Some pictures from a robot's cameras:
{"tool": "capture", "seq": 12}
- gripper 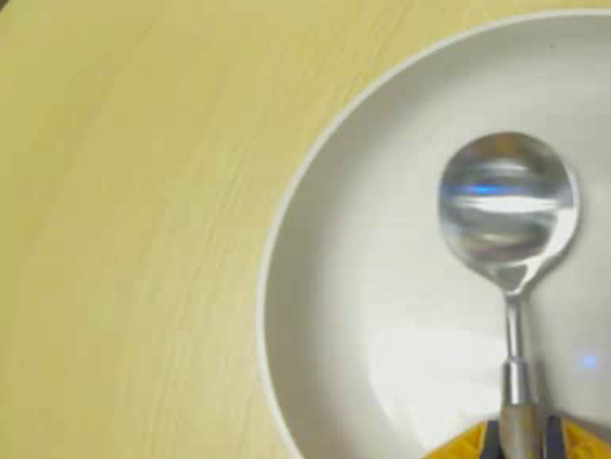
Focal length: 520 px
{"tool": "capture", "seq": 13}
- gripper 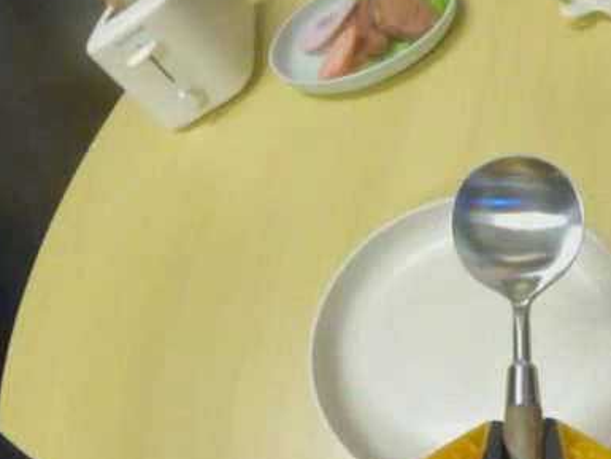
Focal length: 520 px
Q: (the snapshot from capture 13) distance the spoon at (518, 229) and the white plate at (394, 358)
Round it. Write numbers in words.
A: nineteen centimetres
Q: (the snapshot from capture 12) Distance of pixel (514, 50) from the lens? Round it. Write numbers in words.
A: sixteen centimetres
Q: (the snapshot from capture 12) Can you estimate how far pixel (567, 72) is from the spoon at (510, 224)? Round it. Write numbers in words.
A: seven centimetres
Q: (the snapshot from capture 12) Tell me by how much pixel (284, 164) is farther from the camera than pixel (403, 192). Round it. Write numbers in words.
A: four centimetres
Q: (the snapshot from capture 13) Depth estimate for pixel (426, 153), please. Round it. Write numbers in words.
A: forty-two centimetres
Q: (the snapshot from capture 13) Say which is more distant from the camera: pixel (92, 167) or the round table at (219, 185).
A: pixel (92, 167)
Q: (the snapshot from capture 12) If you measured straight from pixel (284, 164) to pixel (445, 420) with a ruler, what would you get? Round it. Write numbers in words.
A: thirteen centimetres
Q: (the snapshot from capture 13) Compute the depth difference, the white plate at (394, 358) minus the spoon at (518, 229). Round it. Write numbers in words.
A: seventeen centimetres
